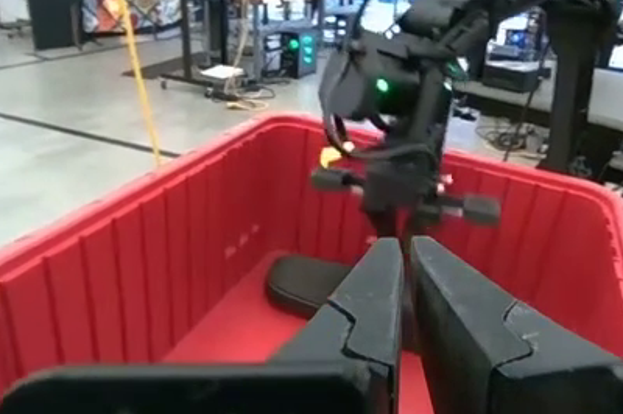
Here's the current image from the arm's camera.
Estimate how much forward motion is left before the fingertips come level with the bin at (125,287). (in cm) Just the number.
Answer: 27.0
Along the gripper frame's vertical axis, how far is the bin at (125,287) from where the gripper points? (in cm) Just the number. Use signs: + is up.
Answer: -18.9
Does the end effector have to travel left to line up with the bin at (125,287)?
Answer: yep
